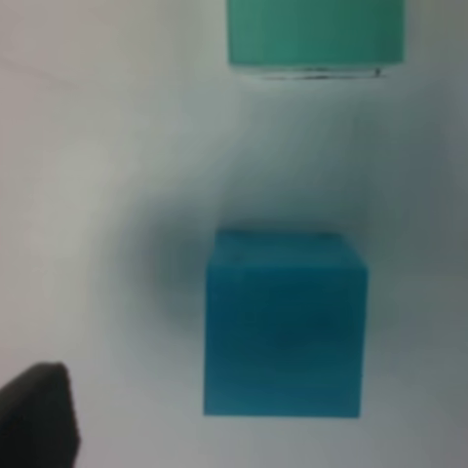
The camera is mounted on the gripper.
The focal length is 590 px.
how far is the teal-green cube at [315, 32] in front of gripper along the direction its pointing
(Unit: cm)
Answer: 3.9
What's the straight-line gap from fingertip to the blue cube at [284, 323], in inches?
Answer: 0.9
